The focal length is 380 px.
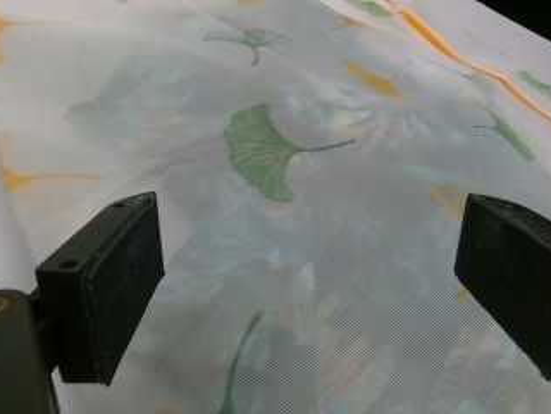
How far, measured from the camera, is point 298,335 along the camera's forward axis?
0.505ft

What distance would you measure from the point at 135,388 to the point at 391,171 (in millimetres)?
171

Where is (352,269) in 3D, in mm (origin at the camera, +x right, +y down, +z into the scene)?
(36, 30, 178)

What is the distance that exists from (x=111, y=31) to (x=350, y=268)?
22.4 cm

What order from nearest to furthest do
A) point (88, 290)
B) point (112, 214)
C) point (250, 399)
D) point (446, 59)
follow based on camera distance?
point (88, 290) → point (112, 214) → point (250, 399) → point (446, 59)

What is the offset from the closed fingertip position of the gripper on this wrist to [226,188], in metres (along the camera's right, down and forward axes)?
(-0.034, -0.011, 0.078)

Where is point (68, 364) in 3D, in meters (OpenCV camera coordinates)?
(-0.039, 0.029, 0.069)

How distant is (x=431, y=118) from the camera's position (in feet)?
0.884

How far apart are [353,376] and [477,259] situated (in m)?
0.079

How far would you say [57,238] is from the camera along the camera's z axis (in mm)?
160

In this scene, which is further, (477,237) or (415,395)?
(415,395)

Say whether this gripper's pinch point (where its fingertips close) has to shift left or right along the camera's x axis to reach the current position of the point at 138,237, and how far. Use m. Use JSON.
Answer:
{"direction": "left", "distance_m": 0.041}

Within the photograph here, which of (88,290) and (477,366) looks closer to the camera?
(88,290)

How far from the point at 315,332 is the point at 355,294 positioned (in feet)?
0.090

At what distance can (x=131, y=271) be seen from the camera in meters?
0.084

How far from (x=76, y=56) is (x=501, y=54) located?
434 millimetres

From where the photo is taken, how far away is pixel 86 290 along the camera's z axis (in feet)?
0.213

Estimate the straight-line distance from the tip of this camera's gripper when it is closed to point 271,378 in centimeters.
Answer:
7.0

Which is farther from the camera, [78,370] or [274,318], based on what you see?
[274,318]

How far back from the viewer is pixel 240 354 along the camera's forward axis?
0.144 meters

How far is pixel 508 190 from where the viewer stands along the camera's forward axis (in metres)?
0.256

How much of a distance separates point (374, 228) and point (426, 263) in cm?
3.1

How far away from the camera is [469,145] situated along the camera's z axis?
26.4 centimetres

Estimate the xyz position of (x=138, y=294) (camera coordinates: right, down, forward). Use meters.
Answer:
(-0.033, 0.021, 0.088)

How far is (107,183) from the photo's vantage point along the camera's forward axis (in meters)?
0.183

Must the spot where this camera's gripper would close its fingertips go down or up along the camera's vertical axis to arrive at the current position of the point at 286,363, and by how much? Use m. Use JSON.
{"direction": "down", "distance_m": 0.059}

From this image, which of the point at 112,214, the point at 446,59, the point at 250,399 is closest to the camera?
the point at 112,214
